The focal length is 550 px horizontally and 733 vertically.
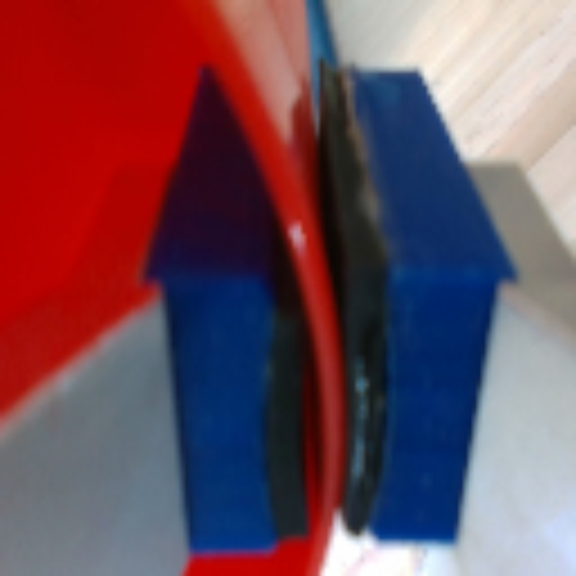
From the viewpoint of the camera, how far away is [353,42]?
410mm

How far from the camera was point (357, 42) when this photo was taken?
41.0 centimetres
